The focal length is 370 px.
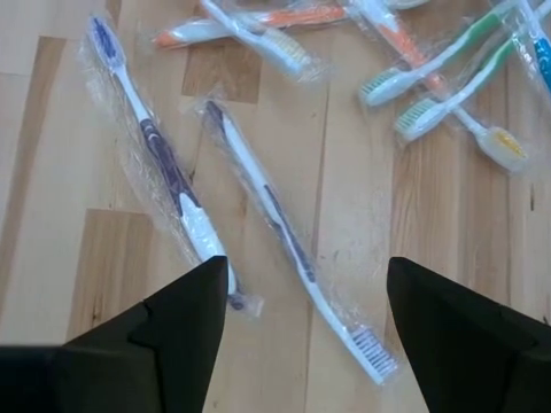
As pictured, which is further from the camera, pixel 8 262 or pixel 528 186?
pixel 528 186

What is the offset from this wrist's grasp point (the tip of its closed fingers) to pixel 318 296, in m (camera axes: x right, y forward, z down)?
(0.015, 0.106, 0.033)

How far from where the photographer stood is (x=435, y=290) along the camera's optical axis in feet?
0.267

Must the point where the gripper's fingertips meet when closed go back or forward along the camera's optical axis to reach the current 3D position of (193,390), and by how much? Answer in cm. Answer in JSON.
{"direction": "back", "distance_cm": 3.2}

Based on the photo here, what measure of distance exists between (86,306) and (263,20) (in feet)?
0.650

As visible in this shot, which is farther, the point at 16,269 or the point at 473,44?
the point at 473,44

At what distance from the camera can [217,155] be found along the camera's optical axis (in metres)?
0.221

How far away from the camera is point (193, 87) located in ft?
0.740

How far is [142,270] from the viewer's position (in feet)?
0.681

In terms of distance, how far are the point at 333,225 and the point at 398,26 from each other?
5.25 inches

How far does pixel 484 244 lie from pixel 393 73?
0.395 feet

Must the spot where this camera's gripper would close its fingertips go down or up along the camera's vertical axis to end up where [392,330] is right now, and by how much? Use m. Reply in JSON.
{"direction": "down", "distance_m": 0.054}

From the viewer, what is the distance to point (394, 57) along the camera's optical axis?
0.241 m

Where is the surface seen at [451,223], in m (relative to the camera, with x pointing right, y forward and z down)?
(0.109, 0.230, 0.010)

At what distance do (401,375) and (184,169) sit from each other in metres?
0.173

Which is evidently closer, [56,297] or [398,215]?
[56,297]

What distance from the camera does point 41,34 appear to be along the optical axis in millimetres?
220

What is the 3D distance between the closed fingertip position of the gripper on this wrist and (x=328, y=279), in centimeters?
11.3

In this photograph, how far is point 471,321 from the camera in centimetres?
6.8

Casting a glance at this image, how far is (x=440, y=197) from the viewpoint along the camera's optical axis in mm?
232

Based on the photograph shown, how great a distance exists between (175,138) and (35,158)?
0.079 meters

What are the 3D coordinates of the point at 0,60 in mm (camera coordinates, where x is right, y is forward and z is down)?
(-161, 216, -86)

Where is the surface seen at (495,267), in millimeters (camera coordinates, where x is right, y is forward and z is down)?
(135, 229, 38)

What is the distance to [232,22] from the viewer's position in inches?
8.79

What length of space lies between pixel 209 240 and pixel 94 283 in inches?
2.64
